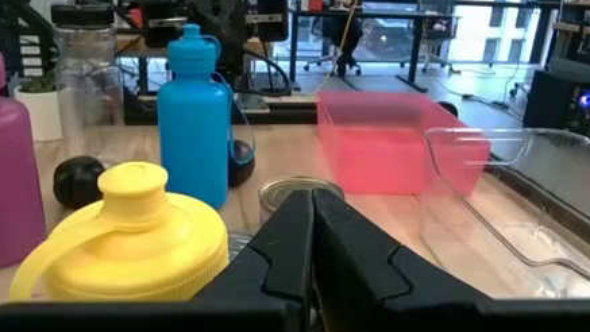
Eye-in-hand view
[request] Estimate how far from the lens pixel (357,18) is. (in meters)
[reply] 4.29 m.
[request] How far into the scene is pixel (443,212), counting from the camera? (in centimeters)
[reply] 51 cm.
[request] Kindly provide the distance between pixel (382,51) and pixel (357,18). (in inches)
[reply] 24 in.
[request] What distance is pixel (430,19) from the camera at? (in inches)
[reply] 181 in.
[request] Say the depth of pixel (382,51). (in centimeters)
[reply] 476 cm.
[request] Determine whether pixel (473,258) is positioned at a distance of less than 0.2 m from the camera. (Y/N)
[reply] N.
